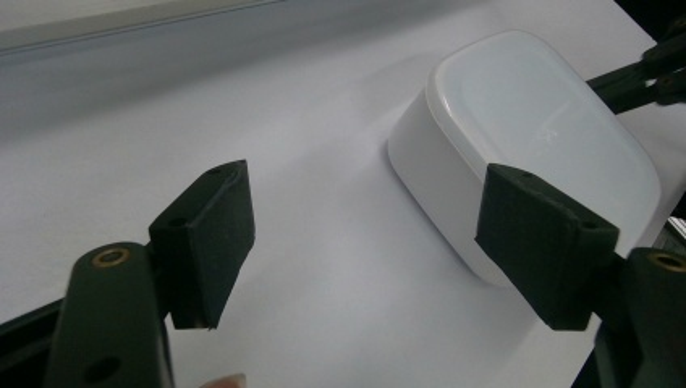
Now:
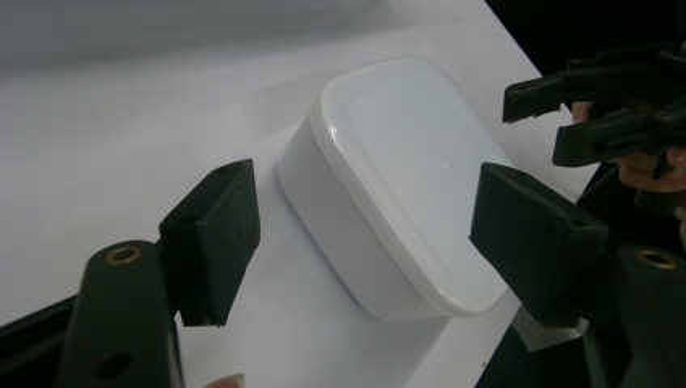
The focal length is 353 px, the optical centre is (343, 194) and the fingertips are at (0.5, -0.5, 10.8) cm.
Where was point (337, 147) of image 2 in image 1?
[452, 120]
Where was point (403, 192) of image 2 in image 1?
[518, 160]
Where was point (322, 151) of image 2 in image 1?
[437, 123]
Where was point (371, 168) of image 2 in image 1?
[486, 139]
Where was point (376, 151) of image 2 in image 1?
[488, 122]
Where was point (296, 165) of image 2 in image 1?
[408, 140]
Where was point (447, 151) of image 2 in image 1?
[557, 120]
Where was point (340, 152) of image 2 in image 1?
[455, 123]
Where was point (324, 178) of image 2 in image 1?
[438, 151]
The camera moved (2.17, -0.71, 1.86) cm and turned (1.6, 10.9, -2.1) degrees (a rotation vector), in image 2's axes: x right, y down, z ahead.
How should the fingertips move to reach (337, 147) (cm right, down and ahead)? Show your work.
In image 1: (452, 120)
Lens distortion: small
With the camera's turn undone = (452, 120) rotated by (-1.6, -10.9, 2.1) degrees = (384, 136)
Disparity in x = 384 - 337 = 47 px
Pixels from centre = 384 - 343 = 41 px
Depth = (focal length × move right - pixels from centre × move ahead) / disparity = (353 × 2.17 - 41 × 1.86) / 47 = (766.01 - 76.26) / 47 = 689.75 / 47 = 14.7 cm
Right of the camera = (x - centre x) × depth / focal length = (337 - 343) × 14.7 / 353 = -0.2 cm
Down from the camera = (y - centre y) × depth / focal length = (147 - 194) × 14.7 / 353 = -2.0 cm
Offset = (right, down, depth) - fingertips = (-0.2, -2.0, 14.7) - (0.5, -0.5, 10.8) = (-0.7, -1.5, 3.9) cm
Between the fingers? no
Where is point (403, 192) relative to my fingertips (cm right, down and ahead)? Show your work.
In image 1: (518, 160)
Lens distortion: small
With the camera's turn undone = (518, 160) rotated by (-1.6, -10.9, 2.1) degrees = (441, 177)
Disparity in x = 441 - 403 = 38 px
Pixels from centre = 441 - 343 = 98 px
Depth = (focal length × move right - pixels from centre × move ahead) / disparity = (353 × 2.17 - 98 × 1.86) / 38 = (766.01 - 182.28) / 38 = 583.73 / 38 = 15.4 cm
Right of the camera = (x - centre x) × depth / focal length = (403 - 343) × 15.4 / 353 = 2.6 cm
Down from the camera = (y - centre y) × depth / focal length = (192 - 194) × 15.4 / 353 = -0.1 cm
Offset = (right, down, depth) - fingertips = (2.6, -0.1, 15.4) - (0.5, -0.5, 10.8) = (2.1, 0.4, 4.6) cm
Between the fingers? no
